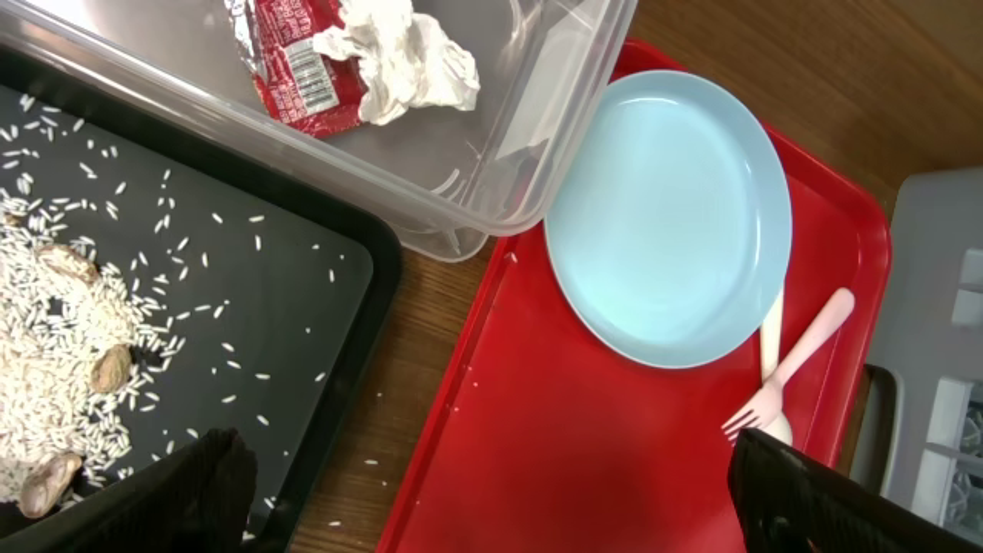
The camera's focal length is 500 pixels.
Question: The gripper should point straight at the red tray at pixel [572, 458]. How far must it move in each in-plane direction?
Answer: Go 49 millimetres right and 162 millimetres down.

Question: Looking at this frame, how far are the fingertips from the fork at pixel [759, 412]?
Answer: Distance is 298 millimetres.

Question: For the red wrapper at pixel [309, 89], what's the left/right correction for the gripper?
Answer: 90 millimetres left.

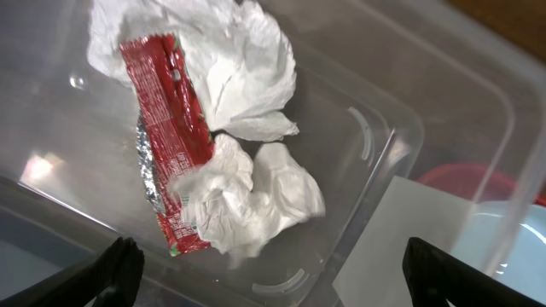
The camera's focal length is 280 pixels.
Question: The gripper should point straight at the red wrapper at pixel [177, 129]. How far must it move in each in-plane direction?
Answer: Go 57 millimetres left and 13 millimetres up.

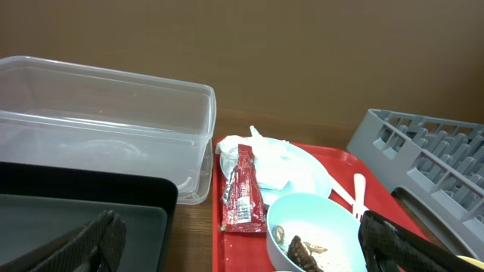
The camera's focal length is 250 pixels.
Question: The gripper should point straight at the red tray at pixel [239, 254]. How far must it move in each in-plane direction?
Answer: Go 3 millimetres left and 168 millimetres down.

